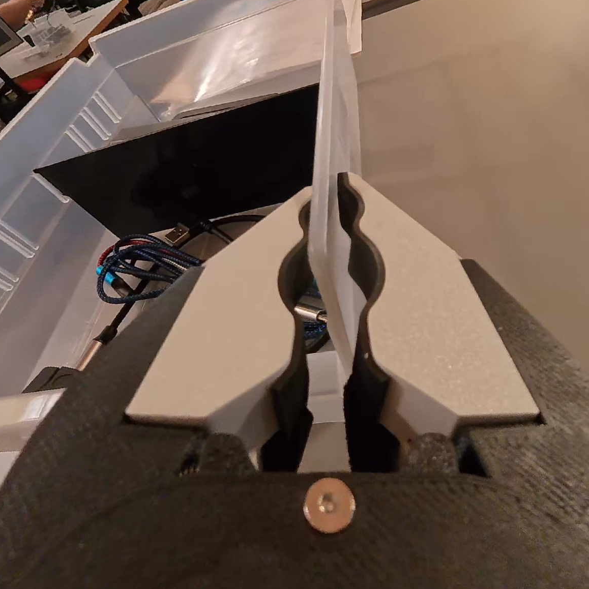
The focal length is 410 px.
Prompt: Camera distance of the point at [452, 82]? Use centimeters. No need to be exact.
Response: 27

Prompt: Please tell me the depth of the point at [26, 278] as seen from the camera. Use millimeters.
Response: 258

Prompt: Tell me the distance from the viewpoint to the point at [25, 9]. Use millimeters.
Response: 1952

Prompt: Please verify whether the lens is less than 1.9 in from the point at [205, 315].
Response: no

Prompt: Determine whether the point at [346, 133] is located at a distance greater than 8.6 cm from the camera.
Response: yes

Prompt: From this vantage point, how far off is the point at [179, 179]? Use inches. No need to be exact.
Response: 10

